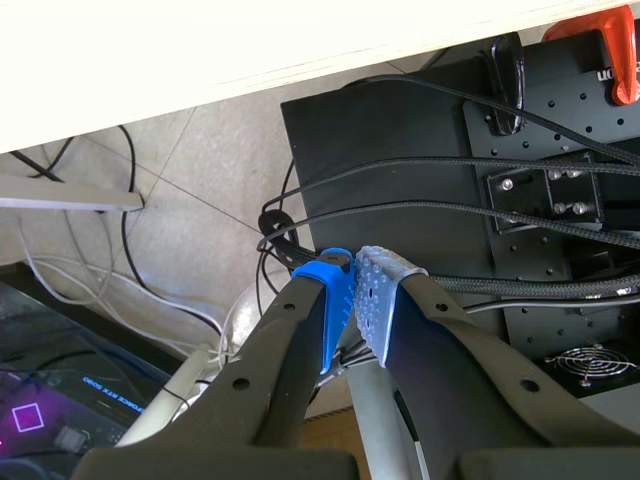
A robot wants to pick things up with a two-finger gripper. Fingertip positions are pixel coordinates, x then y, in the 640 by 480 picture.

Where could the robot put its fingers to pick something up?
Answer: [[352, 152], [360, 188]]

